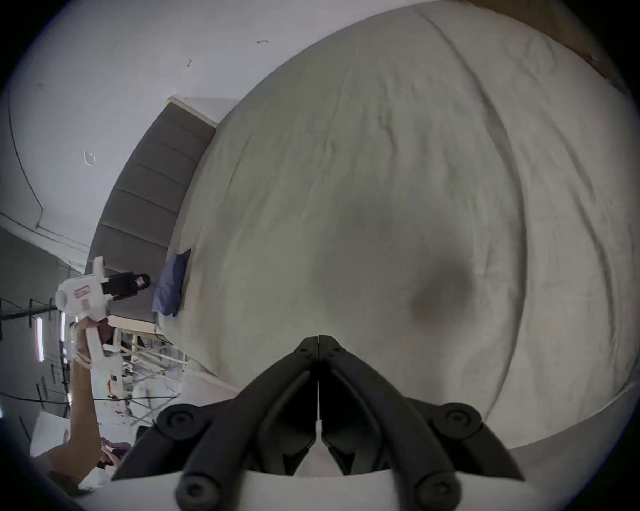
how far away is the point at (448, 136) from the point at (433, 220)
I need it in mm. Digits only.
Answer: 97
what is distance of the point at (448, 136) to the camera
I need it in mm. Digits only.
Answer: 150
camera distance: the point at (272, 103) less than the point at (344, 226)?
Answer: no
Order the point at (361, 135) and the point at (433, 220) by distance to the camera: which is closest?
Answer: point at (433, 220)
